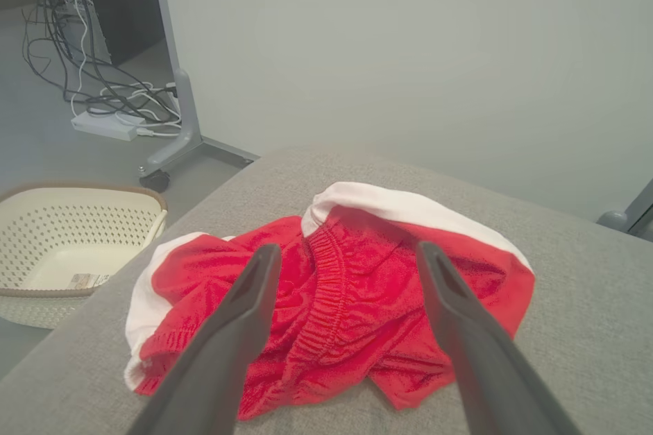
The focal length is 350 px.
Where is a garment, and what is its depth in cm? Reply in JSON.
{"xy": [352, 336], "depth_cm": 16.9}
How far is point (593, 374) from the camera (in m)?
0.208
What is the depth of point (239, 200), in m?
0.315
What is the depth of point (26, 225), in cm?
61.0
